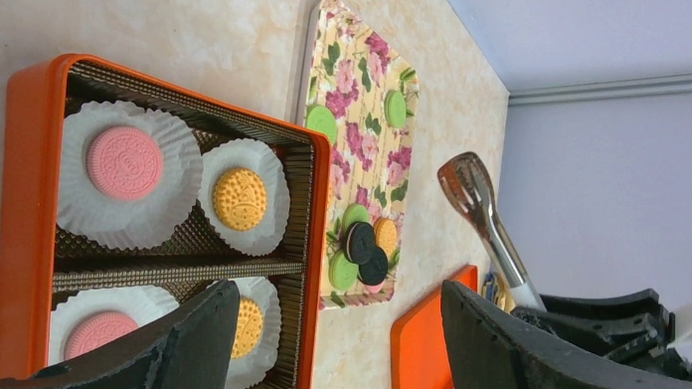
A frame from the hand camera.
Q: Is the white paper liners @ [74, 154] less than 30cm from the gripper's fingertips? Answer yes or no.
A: yes
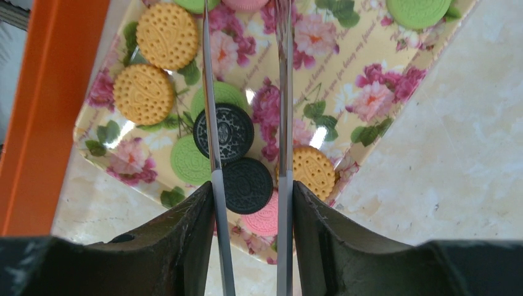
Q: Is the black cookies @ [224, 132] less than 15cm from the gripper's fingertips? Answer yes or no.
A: yes
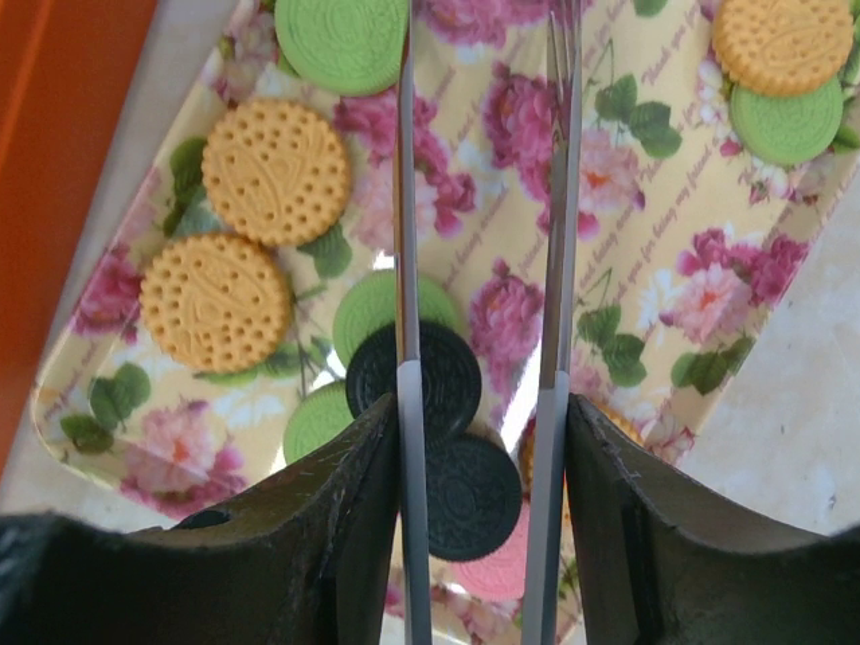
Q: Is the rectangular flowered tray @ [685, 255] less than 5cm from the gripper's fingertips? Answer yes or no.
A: no
